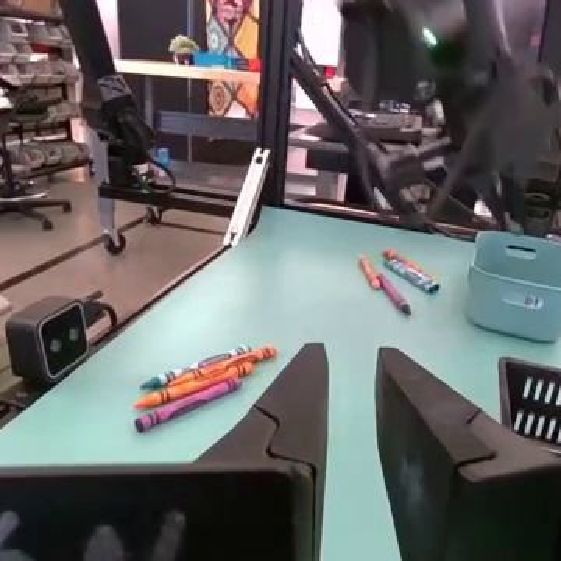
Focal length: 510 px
1. If the purple crayon at <211, 395> were moved to the opposite side of the gripper, would it then be to the right of the gripper from the camera's view?
yes
2. When laying out callouts, which side of the orange crayon at <239, 371>, right or left, is farther from the gripper?
left
